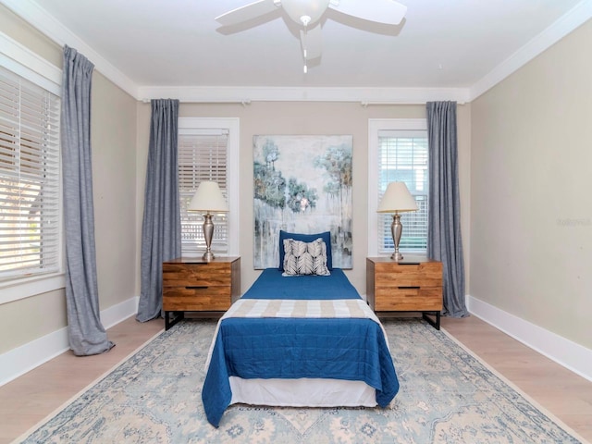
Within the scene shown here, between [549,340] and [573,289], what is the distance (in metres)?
0.49

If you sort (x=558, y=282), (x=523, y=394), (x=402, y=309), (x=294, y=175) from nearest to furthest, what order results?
(x=523, y=394)
(x=558, y=282)
(x=402, y=309)
(x=294, y=175)

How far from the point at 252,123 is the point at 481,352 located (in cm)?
334

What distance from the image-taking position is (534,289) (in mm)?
2736

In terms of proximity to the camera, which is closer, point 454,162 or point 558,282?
point 558,282

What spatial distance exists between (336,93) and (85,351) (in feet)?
11.9

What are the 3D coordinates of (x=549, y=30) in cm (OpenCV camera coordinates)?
(211, -159, 254)

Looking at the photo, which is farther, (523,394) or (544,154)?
(544,154)

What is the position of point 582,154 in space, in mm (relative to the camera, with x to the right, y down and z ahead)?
(2133, -500, 2283)

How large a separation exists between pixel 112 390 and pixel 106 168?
7.21 ft

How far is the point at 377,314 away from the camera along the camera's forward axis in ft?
11.9

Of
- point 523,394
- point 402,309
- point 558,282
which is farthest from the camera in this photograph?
point 402,309

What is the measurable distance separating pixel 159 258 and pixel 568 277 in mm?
3886

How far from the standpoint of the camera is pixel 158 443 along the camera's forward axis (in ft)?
5.08

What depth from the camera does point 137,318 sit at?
11.2ft

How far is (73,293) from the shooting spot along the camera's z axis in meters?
2.52

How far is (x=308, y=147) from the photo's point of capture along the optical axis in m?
3.75

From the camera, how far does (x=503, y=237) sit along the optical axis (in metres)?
3.15

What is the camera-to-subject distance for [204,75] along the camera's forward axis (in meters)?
3.43

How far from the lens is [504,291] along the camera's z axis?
3.13 meters

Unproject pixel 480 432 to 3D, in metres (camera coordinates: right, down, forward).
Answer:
(0.98, 1.11, 1.62)

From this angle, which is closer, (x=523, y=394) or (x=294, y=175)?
(x=523, y=394)

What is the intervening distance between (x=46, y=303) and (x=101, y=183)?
4.10 feet
